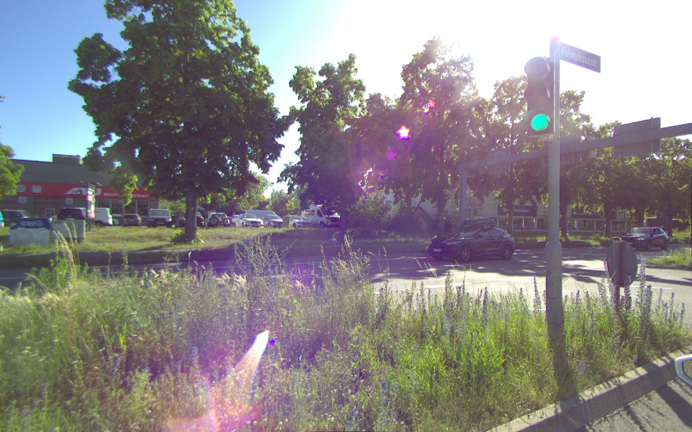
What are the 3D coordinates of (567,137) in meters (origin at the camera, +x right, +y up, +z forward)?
(12.53, 4.47, 20.29)

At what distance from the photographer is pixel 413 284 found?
8705mm

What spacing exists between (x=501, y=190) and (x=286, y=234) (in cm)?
2227

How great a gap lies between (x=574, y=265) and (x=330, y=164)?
1285cm

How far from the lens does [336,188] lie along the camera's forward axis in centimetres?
2569

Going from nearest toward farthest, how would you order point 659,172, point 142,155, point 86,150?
point 142,155
point 86,150
point 659,172

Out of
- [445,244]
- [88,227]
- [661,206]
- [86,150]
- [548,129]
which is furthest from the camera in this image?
[661,206]

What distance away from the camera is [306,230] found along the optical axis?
29.8 m

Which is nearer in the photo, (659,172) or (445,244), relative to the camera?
(445,244)

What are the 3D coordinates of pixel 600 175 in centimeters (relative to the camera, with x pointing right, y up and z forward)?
(2834, 463, 3997)

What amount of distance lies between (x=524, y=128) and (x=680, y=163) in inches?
2867

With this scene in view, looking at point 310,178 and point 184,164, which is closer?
point 184,164

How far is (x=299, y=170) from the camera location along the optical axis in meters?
23.5

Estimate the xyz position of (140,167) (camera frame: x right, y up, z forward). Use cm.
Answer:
(-1184, 279, 2013)

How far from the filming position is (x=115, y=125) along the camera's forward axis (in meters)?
17.4

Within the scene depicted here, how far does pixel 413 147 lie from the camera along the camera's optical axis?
27.5 meters

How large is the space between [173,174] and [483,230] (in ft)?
56.0

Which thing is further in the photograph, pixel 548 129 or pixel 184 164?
pixel 184 164

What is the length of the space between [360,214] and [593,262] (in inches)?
1079

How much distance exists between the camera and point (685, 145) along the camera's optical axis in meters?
54.8

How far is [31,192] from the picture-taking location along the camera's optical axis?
42.6 meters

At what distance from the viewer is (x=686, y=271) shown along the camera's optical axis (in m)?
11.5

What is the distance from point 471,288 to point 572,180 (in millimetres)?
40647
